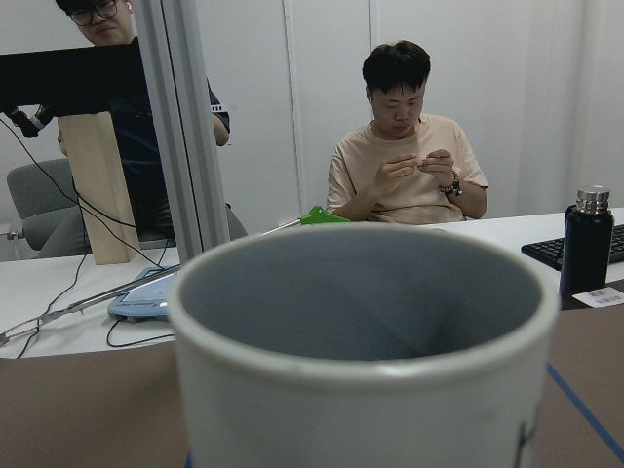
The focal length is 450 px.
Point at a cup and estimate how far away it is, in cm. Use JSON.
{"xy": [363, 345], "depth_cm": 14.7}
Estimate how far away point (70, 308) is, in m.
0.903
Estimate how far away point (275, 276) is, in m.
0.135
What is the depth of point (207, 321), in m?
0.119
